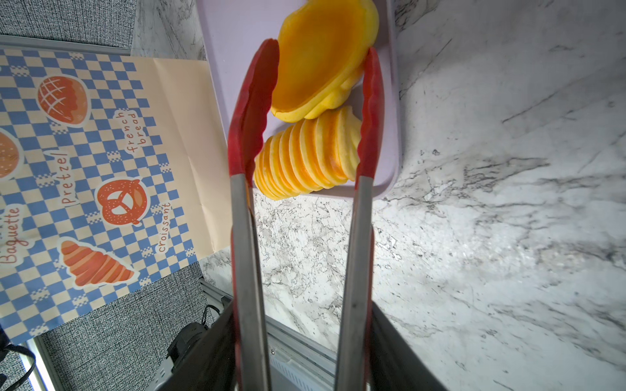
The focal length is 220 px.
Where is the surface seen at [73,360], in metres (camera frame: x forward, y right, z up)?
(0.569, -0.598, -0.421)

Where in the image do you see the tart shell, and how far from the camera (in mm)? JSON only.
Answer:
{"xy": [321, 57], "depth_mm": 143}

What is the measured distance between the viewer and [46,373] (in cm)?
52.2

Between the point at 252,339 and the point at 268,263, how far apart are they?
326 mm

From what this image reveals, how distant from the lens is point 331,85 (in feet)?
0.460

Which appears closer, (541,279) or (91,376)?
(541,279)

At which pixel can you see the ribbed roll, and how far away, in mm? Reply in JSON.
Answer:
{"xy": [308, 155], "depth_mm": 181}

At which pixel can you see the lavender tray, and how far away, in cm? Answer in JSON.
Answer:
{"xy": [233, 20], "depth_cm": 27.5}

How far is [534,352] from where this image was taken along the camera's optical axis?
0.487 feet

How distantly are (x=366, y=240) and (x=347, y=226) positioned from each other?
15.8cm

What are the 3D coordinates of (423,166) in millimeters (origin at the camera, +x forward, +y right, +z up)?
(167, 91, 16)

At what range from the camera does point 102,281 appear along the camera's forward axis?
0.249m

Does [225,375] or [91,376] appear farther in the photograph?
[91,376]

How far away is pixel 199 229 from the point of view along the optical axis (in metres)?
0.322

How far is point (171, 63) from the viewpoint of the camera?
1.041 feet

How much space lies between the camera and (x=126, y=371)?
0.635 metres

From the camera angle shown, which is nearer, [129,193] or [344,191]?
[344,191]

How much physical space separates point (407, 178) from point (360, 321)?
0.133 meters

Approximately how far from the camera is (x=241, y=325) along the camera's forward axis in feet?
0.240

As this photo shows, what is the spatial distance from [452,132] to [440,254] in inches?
3.53
